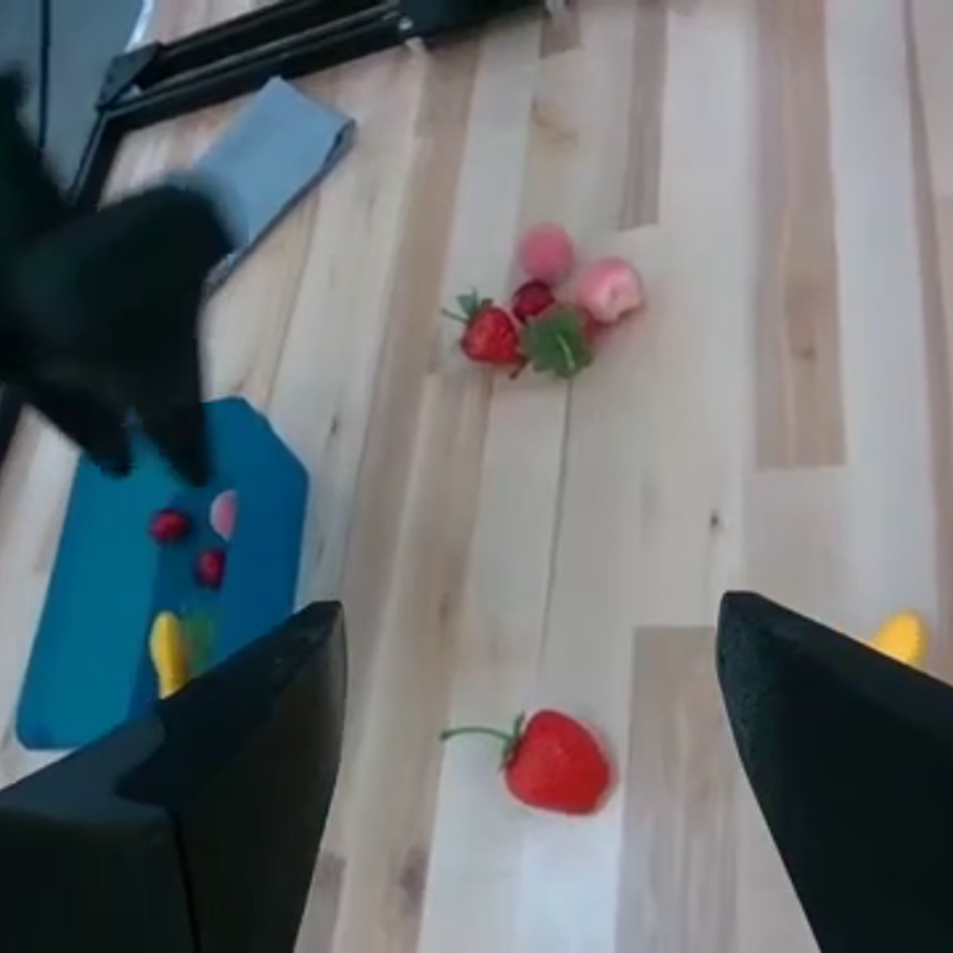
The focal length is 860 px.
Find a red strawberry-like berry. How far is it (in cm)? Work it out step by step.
Pixel: (554, 755)
Opposite edges: (509, 785), (565, 715)
Size in the image = √((565 - 509)² + (785 - 715)²) = 90 px
Real size ≈ 3.7 cm
Distance = focal length · real size / size in the image = 860 · 3.7 / 90 = 35.4 cm
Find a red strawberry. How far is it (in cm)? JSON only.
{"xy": [170, 525], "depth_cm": 52.2}
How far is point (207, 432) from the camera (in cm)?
30.6
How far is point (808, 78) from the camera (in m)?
0.469
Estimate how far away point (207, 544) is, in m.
0.521
